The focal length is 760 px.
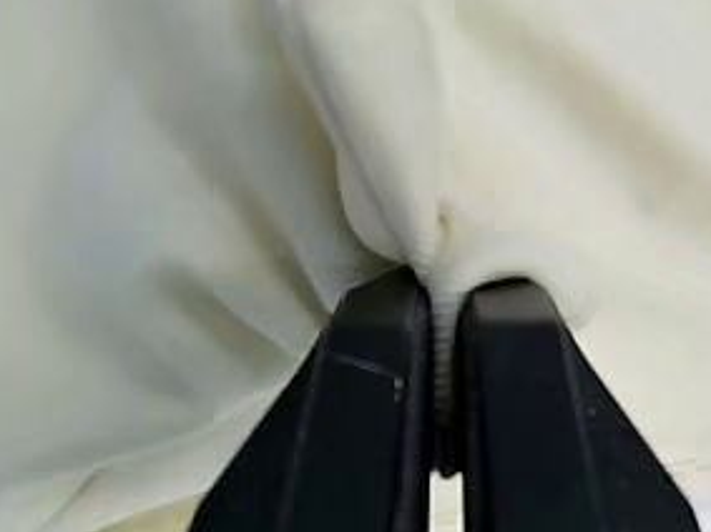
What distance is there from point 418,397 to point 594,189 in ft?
0.520

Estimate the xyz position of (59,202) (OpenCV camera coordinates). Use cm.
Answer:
(-6.8, -1.5, 18.8)

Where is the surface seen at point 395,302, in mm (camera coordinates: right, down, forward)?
(4, 4, 81)

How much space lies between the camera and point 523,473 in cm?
6.2

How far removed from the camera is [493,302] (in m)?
0.080

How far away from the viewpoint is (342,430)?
67mm

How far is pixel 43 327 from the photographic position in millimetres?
180

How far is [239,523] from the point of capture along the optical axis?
63 millimetres

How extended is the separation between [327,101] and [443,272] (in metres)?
0.028

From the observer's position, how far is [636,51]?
0.726 feet

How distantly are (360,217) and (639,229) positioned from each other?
143mm

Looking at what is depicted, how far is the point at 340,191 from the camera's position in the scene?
9.6cm

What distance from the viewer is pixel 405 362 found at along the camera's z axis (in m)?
0.073

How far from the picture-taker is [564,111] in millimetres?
216

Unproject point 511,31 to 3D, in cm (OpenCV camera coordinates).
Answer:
(4.6, -7.0, 21.9)
